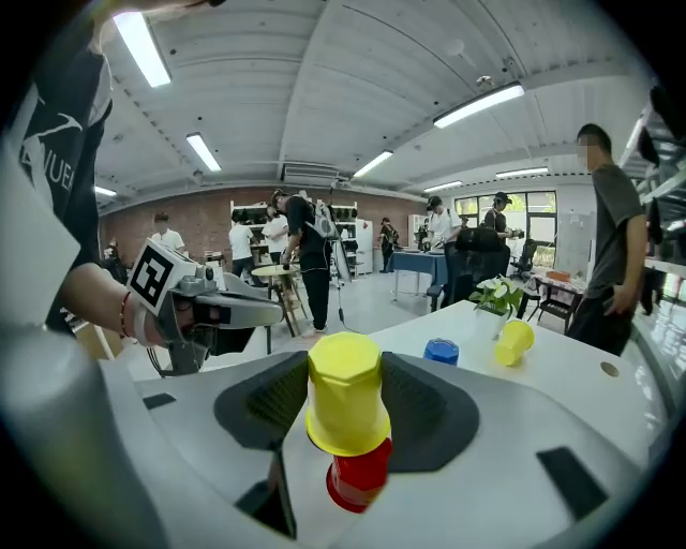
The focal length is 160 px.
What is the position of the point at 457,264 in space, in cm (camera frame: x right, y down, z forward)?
(87.1, -7.9, 110.5)

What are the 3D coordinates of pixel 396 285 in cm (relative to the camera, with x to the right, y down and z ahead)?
(81.7, 17.8, 249.2)

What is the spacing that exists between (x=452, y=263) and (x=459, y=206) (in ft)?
16.595

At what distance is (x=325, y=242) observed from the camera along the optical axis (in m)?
1.507

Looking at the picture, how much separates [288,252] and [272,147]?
2.563 metres

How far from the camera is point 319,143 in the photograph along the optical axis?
8.347 feet

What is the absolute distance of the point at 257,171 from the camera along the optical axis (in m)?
3.305

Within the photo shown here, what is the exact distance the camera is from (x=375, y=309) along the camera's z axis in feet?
7.554

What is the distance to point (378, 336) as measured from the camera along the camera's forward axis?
37.4 cm

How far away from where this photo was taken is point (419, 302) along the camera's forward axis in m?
2.451

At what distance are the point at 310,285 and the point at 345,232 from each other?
292.1cm

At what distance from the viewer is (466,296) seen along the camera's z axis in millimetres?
1059

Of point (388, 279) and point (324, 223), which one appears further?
point (388, 279)

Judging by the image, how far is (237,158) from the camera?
2.564m

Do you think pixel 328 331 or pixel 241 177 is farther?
pixel 241 177

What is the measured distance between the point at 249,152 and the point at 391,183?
4098 millimetres

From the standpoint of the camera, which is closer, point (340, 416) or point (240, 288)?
point (340, 416)
